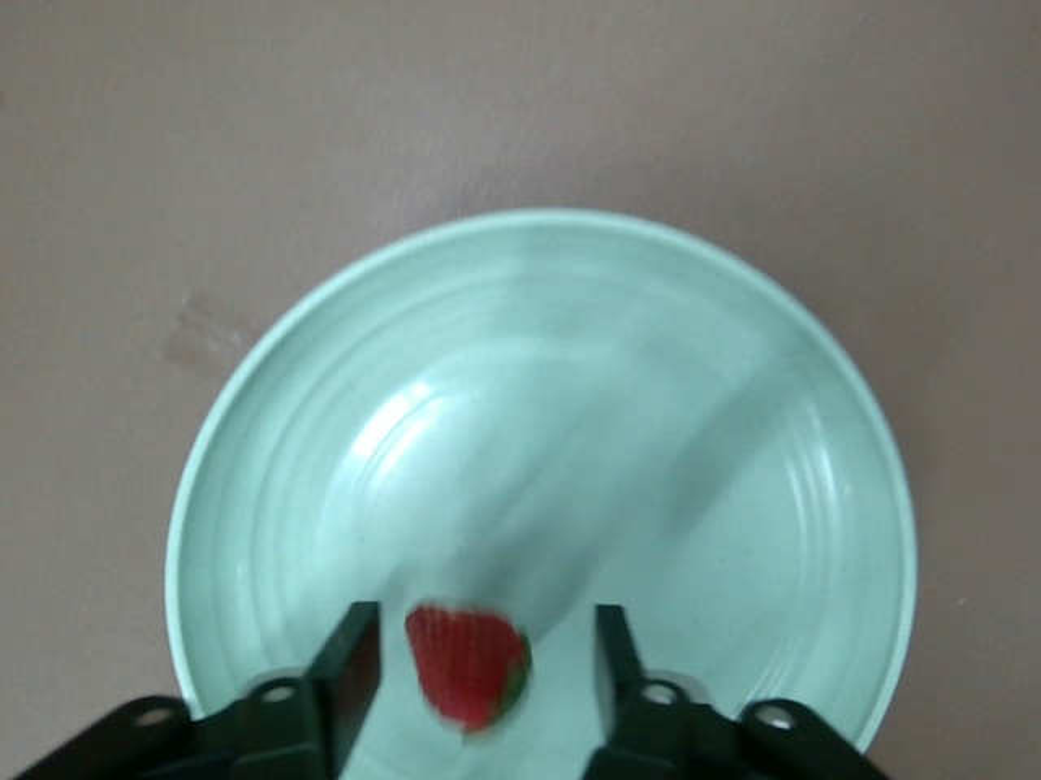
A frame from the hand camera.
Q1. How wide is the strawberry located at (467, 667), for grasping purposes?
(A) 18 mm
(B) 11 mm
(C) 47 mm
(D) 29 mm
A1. (D) 29 mm

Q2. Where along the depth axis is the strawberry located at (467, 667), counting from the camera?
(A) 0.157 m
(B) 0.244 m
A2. (A) 0.157 m

